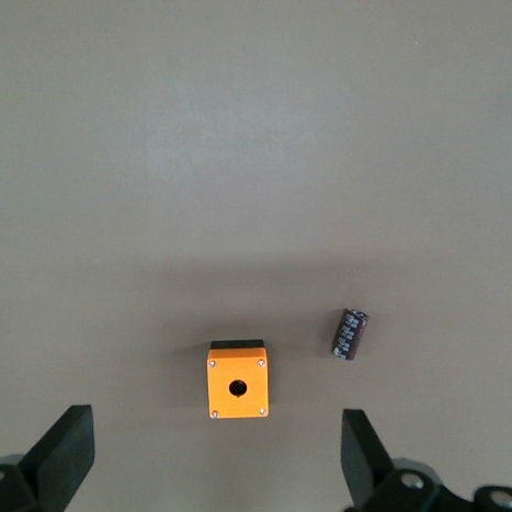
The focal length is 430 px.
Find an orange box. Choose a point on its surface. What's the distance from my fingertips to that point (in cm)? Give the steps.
Where the fingertips would meet: pixel (221, 419), depth ≈ 16.4 cm
Orange box: pixel (238, 364), depth ≈ 50.9 cm
Forward = object depth - fingertip depth = 50.9 - 16.4 = 34.5 cm
Right of the fingertips ≈ -0.2 cm
Down from the fingertips ≈ 6.0 cm
Straight-line distance = √(forward² + right² + down²) = √(34.5² + (-0.2)² + 6.0²) = 35.0 cm
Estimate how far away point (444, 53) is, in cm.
50.8
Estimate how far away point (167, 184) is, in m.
0.529
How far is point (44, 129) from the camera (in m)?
0.513
